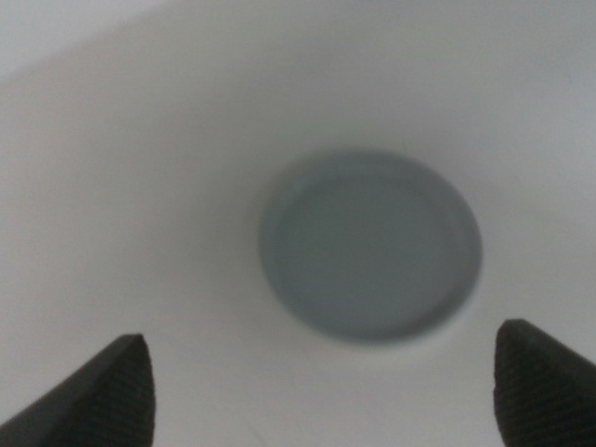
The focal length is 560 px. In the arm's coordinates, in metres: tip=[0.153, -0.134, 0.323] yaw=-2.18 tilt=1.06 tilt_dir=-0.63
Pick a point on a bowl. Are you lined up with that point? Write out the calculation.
Bowl: pixel (371, 243)
Where the gripper would land, going straight down: below the picture
Gap right in the picture: about 0.051 m
Gap up in the picture: about 0.229 m
Picture right, in the arm's axes = (cos(yaw), sin(yaw)) = (cos(-2.18), sin(-2.18)) = (-0.572, -0.820)
Picture up, in the arm's axes = (-sin(yaw), cos(yaw)) = (0.820, -0.572)
Move = gap right * picture right + gap up * picture up = 0.051 * (-0.572, -0.820) + 0.229 * (0.820, -0.572) = (0.159, -0.173) m
New position = tip + move = (0.153, -0.134) + (0.159, -0.173) = (0.312, -0.307) m
Distance to move = sqrt(0.159^2 + (-0.173)^2) = 0.235 m
Lined up (within 0.02 m)? 0.235 >= 0.02, so no
